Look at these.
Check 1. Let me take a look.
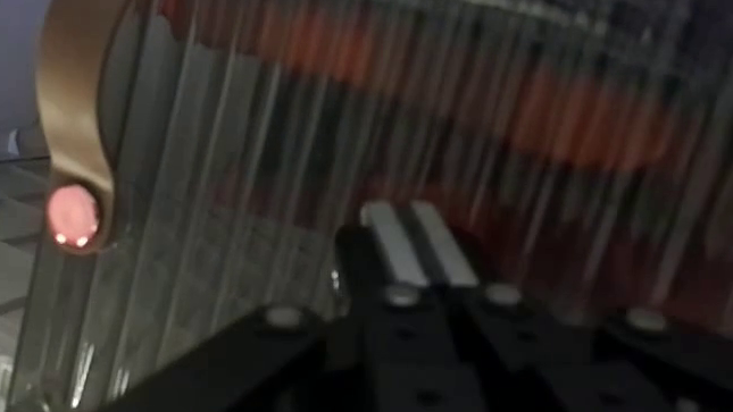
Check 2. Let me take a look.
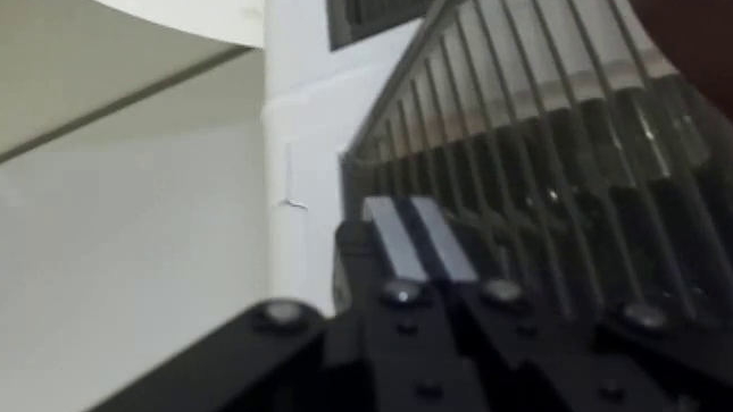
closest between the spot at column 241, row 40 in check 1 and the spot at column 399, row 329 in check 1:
the spot at column 399, row 329 in check 1
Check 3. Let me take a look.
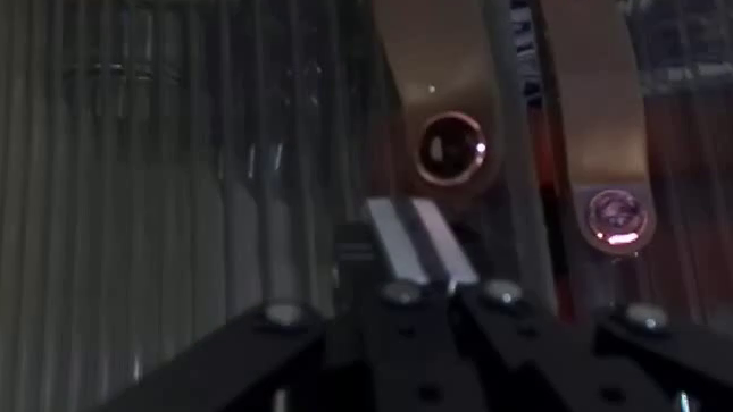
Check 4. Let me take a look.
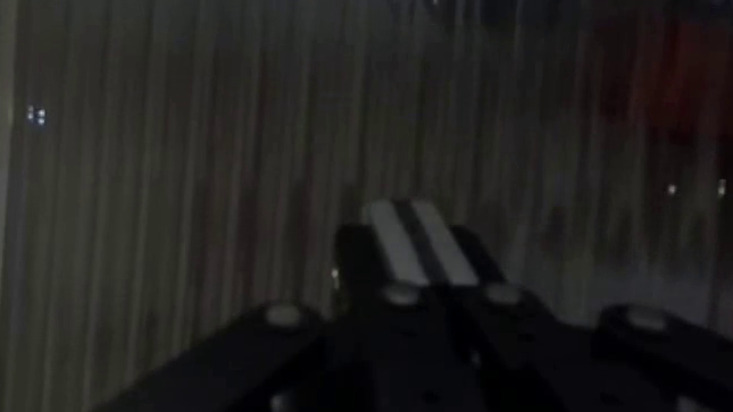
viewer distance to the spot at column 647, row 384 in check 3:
109 mm
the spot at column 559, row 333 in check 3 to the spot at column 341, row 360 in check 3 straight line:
32 mm
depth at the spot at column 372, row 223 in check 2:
161 mm
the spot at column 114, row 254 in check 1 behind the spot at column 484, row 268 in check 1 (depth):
43 mm
